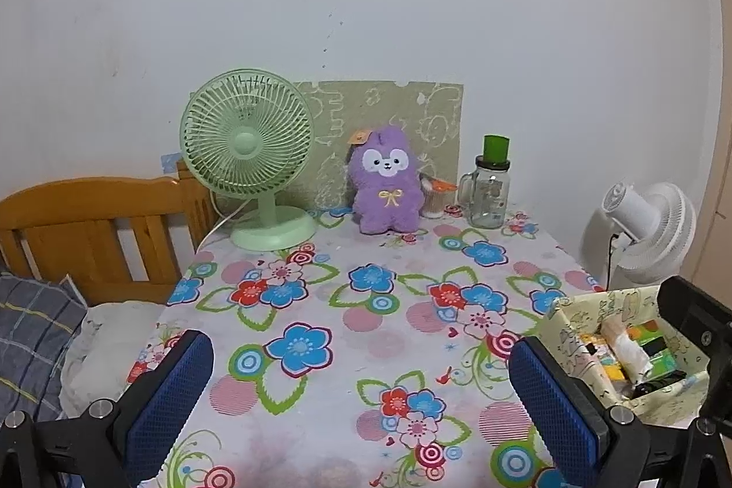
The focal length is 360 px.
**Suppose a half-photo thumbnail must exclude the white fan at (659, 220). Which half, right or left, should it show?**
left

**Of the white fan at (659, 220) and the purple plush toy, how many sit further right in the photo than the purple plush toy: none or one?**
one

**If pixel rows were numbered from the bottom of the photo upward, which of the white fan at (659, 220) or the green desk fan at (246, 125) would sit on a lower-numbered row?**
the white fan

**If the robot shifts sideways to the camera's right, does it go toward or away from the green desk fan at (246, 125)?**
away from

**After rotating the picture half a turn, is the green desk fan at (246, 125) on the left or right of the purple plush toy?**
right

**Which half of the photo would a careless crop have to discard to lose the green lid, right or left?**
right

